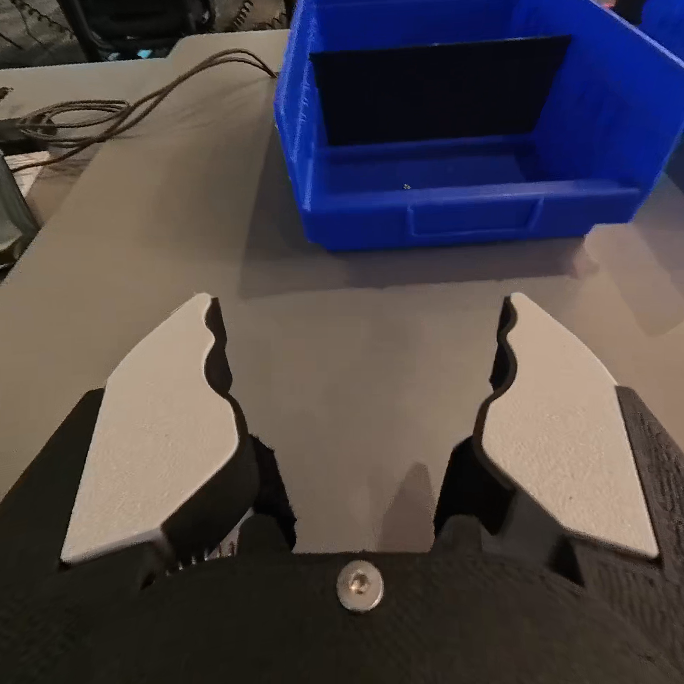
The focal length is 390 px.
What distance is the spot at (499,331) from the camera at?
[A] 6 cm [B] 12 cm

[B] 12 cm

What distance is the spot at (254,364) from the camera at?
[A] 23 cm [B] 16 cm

[A] 23 cm

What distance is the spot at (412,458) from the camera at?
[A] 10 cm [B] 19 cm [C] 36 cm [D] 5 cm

[B] 19 cm

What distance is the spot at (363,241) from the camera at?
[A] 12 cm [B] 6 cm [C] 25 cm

[C] 25 cm

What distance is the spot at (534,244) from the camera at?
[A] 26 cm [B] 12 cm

[A] 26 cm

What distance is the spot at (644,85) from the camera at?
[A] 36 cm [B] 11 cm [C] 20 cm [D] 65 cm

[C] 20 cm

